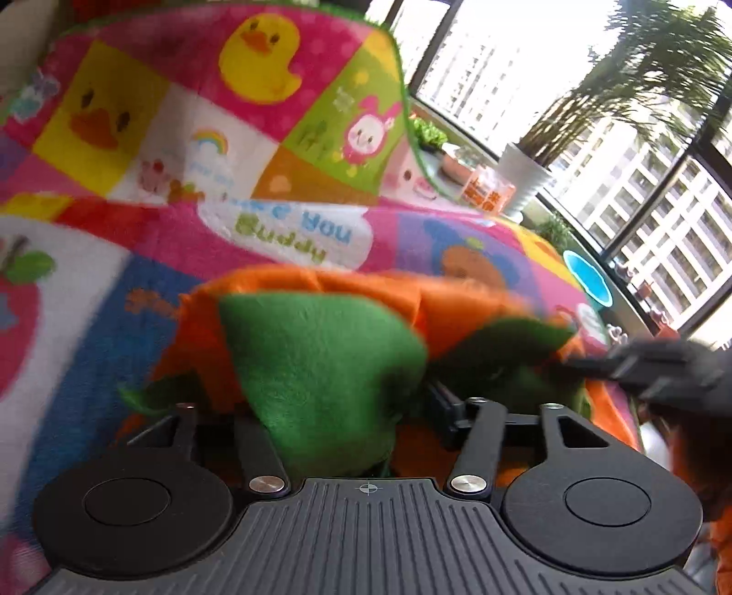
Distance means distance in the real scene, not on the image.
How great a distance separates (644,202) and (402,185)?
170.0cm

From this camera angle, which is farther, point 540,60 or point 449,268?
point 540,60

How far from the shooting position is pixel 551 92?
1688mm

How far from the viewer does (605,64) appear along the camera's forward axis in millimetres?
1047

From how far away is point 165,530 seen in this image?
0.042 meters

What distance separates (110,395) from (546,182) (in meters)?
1.869

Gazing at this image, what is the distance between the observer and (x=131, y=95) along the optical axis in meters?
0.318

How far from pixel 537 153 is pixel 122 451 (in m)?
1.863

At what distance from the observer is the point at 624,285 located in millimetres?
1529

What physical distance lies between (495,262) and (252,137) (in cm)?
35.2

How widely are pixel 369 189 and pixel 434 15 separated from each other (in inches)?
105.51

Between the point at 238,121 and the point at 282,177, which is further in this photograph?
the point at 282,177

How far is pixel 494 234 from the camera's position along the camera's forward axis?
0.410 m

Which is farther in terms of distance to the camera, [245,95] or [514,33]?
[514,33]

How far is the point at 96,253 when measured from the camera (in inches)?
7.00

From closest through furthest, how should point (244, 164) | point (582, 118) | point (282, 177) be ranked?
point (244, 164) → point (282, 177) → point (582, 118)

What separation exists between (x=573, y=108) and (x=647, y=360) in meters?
1.733

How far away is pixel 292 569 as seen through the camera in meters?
0.039

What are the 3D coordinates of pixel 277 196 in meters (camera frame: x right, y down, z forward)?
(-0.131, -0.155, 0.477)

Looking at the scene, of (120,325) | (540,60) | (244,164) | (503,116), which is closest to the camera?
(120,325)

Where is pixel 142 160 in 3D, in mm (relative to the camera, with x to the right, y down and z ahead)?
(-308, -194, 366)

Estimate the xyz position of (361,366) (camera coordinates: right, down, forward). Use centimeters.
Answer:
(-0.2, 2.1, 11.0)

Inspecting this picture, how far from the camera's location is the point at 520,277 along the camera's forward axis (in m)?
0.367
